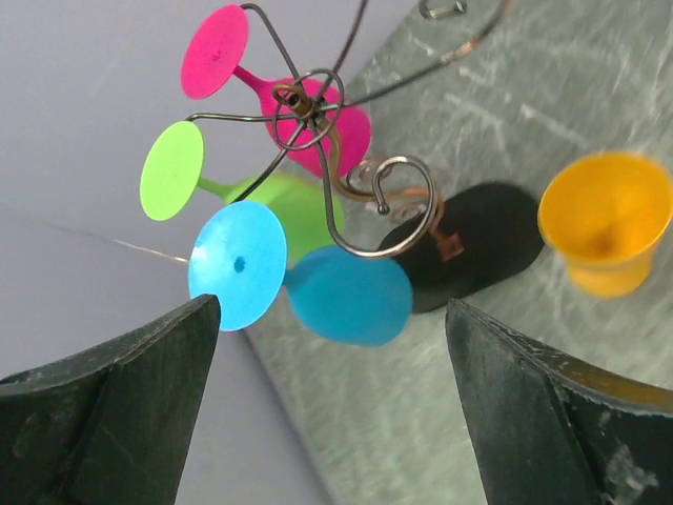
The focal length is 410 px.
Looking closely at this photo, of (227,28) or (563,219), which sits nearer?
(227,28)

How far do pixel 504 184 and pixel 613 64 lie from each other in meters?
0.182

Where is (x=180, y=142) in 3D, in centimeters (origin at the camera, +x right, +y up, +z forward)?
(-11.2, 8.1, 29.6)

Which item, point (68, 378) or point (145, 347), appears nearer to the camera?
point (68, 378)

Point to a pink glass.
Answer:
[352,135]

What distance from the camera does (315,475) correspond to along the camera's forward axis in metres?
0.565

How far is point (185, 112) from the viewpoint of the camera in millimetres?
581

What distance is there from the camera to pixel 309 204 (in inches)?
15.09

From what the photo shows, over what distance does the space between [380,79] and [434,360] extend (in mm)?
440

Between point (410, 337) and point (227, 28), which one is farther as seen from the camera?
point (410, 337)

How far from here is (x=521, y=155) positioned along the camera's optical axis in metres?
0.501

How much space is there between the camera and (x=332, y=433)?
54.6cm

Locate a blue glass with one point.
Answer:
[347, 295]

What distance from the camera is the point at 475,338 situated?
12.2 centimetres

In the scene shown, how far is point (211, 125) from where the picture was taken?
61.8cm

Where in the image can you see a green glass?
(284, 204)

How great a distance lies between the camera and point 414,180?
57.3 cm

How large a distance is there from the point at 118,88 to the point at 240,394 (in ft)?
1.432

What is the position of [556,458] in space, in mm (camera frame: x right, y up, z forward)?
(42, -39, 78)

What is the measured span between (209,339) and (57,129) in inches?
19.91
